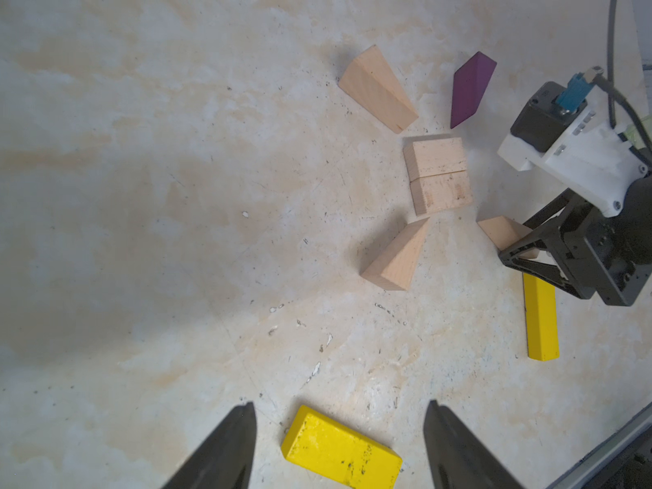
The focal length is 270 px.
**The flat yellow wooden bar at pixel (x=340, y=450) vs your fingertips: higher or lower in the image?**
Lower

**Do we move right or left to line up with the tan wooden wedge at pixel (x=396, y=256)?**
right

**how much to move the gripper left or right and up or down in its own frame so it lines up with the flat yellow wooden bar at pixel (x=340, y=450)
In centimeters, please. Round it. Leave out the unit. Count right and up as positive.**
1, -11

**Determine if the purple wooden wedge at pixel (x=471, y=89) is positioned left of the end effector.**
No

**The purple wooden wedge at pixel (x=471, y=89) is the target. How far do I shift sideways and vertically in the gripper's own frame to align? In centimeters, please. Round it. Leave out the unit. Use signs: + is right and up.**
13, 10

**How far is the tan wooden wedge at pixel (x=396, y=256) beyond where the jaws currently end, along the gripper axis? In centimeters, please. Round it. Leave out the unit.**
11

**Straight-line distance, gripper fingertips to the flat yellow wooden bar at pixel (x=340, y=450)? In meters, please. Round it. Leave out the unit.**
0.12

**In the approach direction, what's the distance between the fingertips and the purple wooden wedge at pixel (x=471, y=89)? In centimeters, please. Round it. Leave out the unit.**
23

